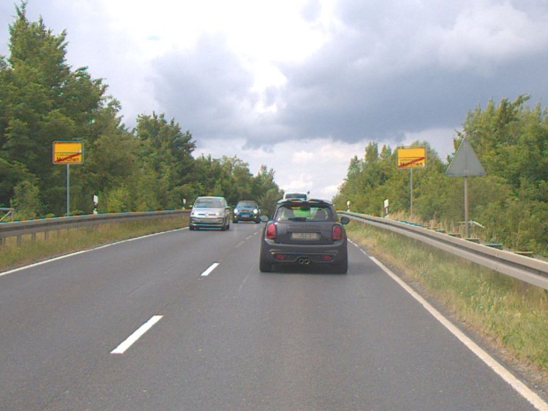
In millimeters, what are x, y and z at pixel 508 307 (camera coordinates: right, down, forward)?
(2883, 1197, 12114)

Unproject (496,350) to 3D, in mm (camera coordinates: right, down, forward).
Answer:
(2248, 1399, 9984)

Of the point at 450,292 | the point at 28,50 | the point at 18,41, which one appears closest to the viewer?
the point at 450,292

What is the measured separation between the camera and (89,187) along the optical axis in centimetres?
4567

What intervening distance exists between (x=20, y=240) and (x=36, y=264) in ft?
12.6

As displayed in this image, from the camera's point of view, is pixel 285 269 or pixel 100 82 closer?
pixel 285 269

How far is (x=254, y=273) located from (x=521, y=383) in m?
11.3

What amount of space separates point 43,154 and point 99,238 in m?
10.4

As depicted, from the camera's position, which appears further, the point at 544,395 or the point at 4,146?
the point at 4,146

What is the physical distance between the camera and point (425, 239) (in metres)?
21.8

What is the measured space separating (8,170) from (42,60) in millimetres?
8340

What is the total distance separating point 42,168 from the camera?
3878 cm

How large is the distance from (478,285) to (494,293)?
0.90 metres

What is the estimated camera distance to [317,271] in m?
19.6

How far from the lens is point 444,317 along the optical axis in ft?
41.4

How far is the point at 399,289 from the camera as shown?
52.8 feet

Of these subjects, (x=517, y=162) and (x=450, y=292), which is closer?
(x=450, y=292)

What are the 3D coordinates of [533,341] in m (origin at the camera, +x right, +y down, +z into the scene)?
(2.57, 1.28, 9.76)

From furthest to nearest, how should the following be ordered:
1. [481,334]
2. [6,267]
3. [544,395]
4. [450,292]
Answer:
[6,267], [450,292], [481,334], [544,395]

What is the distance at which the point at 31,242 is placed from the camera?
24.9 m

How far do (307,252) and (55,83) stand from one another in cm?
2381

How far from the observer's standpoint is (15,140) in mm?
37401

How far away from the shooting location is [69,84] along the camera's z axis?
42.1m
